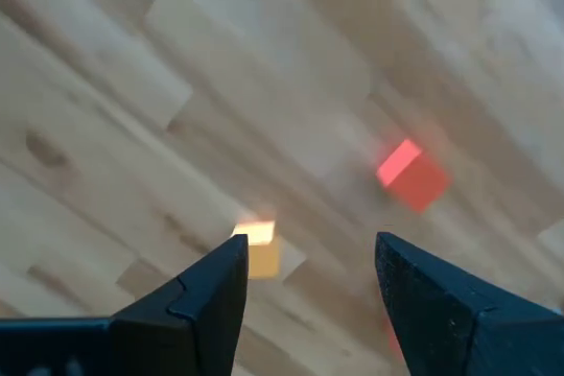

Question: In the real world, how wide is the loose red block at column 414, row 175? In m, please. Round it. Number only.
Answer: 0.03

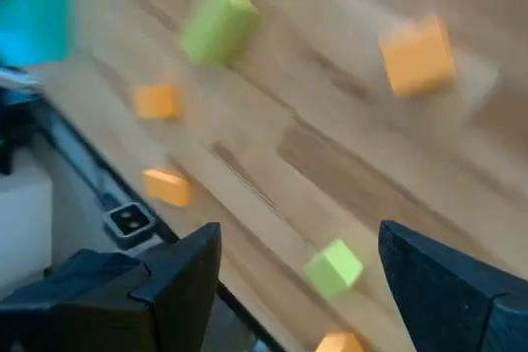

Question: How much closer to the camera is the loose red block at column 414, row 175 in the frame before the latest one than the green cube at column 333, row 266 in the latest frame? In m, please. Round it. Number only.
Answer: 0.04

